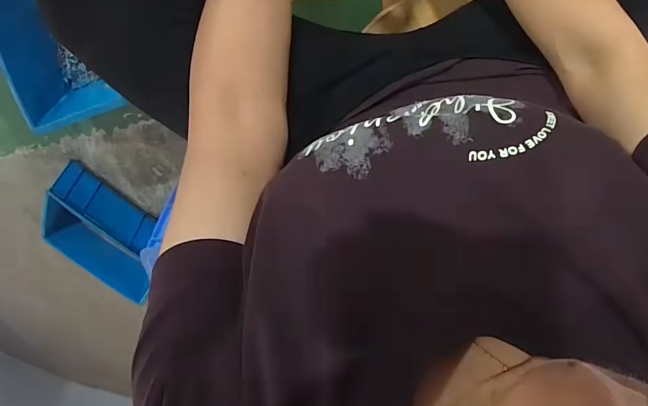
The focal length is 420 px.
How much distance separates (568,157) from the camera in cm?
17.4

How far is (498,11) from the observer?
0.340 meters

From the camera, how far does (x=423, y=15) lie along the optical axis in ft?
1.454

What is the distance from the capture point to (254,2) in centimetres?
30.9

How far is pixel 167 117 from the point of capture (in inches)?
16.43

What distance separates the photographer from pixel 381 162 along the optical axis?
21.9 cm
